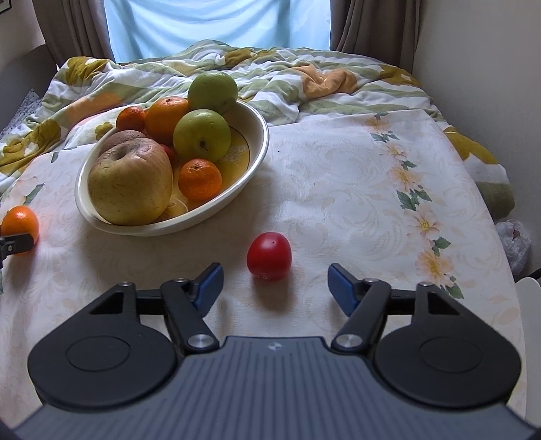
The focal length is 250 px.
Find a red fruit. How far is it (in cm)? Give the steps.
Location: (269, 253)
Edges: (264, 278), (275, 232)
Size in the image = √((275 − 264)² + (278 − 232)²) = 47 px
Actual size ≈ 3.1 cm
Distance from the camera = focal length × actual size / size in the image = 250 × 3.1 / 47 = 16.5 cm
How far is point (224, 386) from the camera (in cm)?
4.2
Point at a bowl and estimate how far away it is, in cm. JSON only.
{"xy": [243, 118], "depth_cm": 25.1}
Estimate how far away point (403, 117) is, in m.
0.29
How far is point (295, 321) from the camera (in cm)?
15.0
